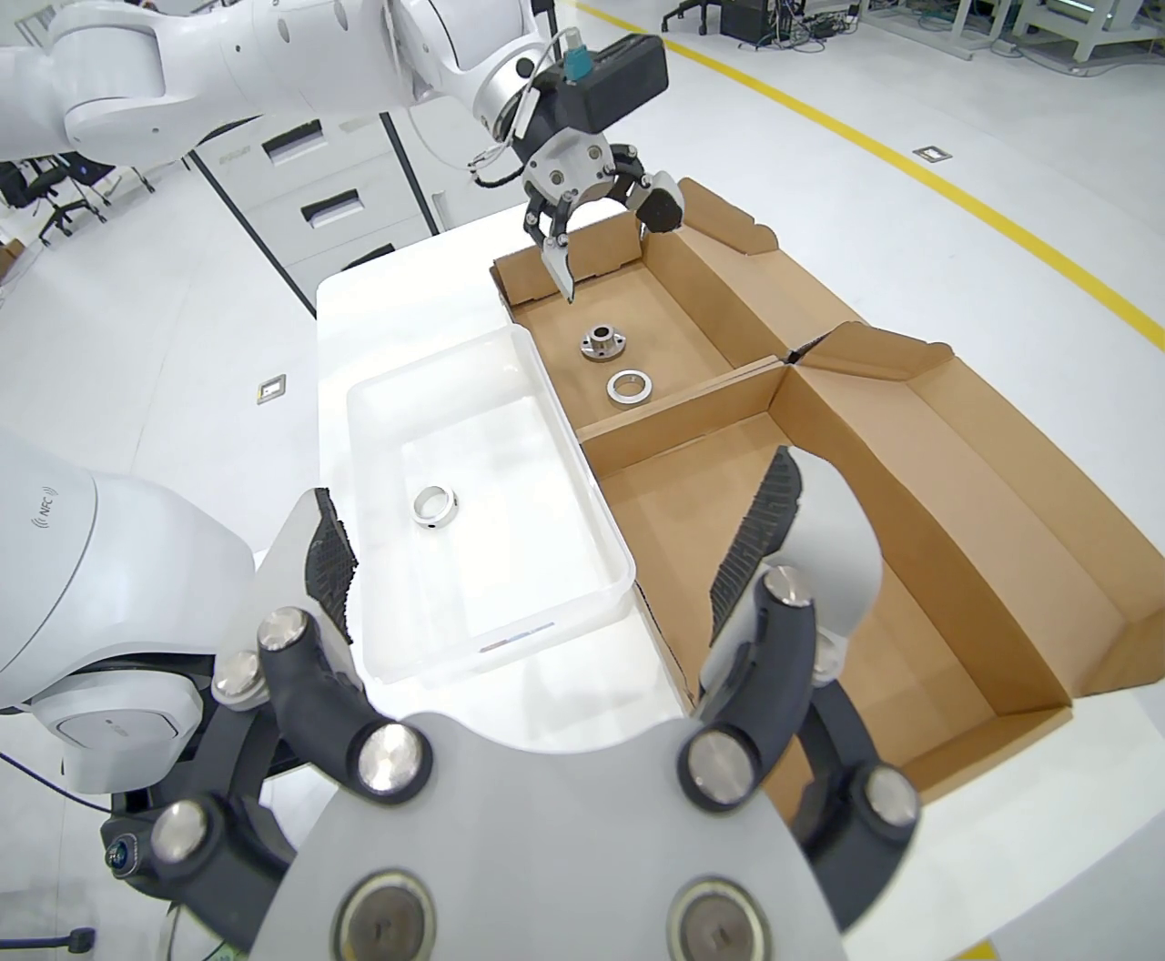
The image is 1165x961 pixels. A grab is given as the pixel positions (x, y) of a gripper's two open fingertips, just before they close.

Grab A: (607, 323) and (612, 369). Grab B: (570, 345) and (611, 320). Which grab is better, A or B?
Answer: A

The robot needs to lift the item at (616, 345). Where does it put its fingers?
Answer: [[591, 372], [613, 323]]

